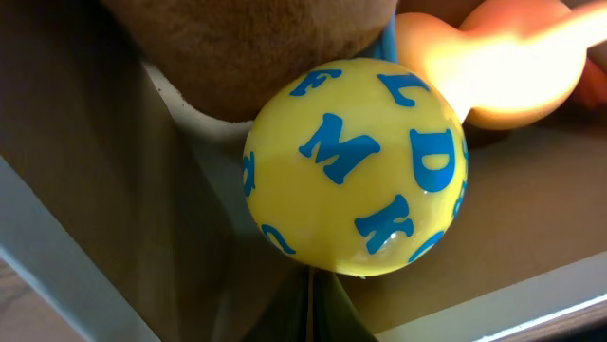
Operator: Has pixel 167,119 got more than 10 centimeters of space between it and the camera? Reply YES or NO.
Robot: YES
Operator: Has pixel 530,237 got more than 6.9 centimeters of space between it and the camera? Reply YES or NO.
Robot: YES
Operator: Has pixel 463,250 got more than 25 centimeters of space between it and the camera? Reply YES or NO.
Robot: NO
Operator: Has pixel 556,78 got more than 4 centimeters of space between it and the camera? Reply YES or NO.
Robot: YES
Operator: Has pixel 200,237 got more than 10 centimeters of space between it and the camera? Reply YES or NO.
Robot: YES
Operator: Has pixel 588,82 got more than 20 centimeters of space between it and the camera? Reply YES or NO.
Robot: NO
